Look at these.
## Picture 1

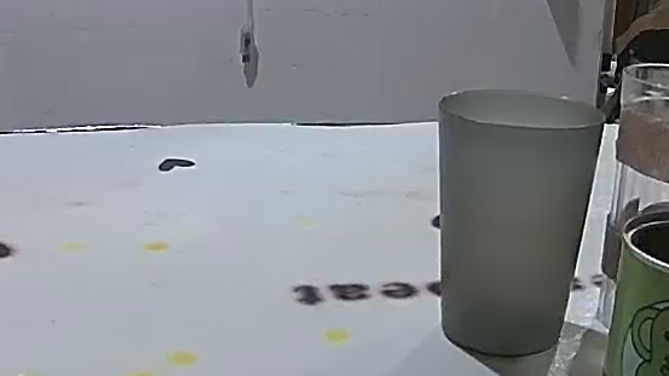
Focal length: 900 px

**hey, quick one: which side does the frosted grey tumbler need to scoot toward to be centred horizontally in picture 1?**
Left

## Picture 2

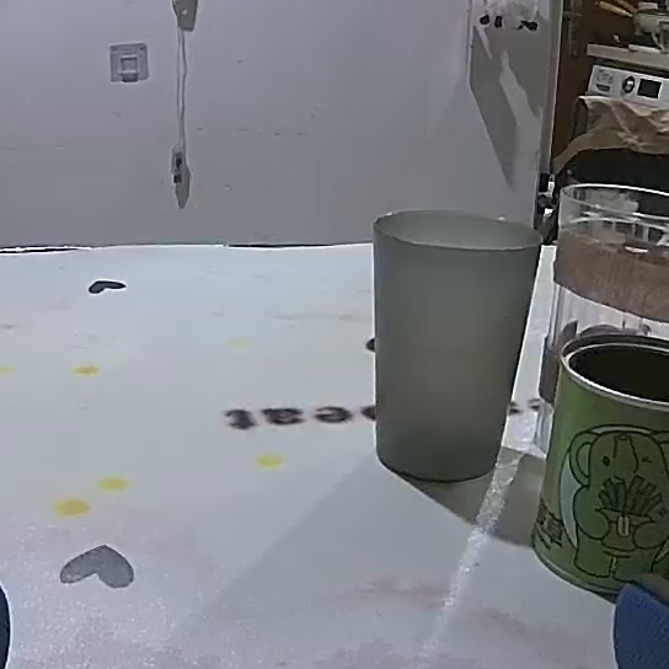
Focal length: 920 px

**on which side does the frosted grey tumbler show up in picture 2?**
Right

